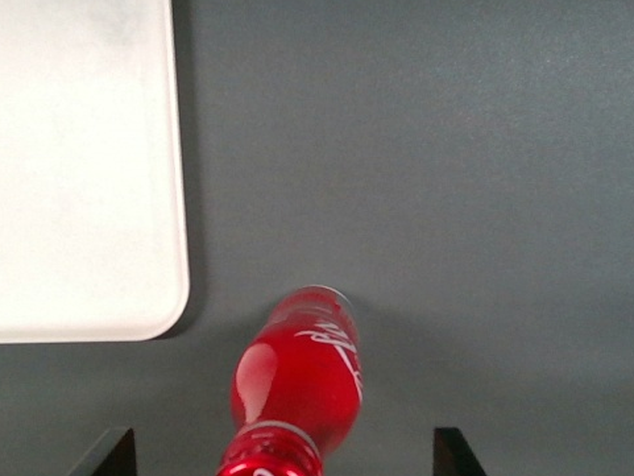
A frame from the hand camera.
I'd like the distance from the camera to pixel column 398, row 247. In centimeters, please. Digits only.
30.1
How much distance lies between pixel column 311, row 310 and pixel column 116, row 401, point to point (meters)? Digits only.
0.159
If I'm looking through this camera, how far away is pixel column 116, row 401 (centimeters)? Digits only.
31.4
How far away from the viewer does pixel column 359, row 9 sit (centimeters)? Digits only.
29.4
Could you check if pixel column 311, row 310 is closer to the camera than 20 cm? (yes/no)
No
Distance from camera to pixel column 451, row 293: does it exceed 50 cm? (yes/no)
No
